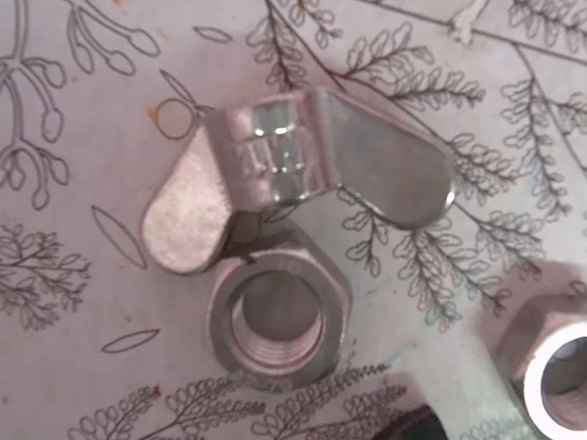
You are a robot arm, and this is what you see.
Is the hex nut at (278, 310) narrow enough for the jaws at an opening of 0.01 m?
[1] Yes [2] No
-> [2]
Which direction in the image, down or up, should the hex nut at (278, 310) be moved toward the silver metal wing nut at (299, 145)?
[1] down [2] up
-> [2]
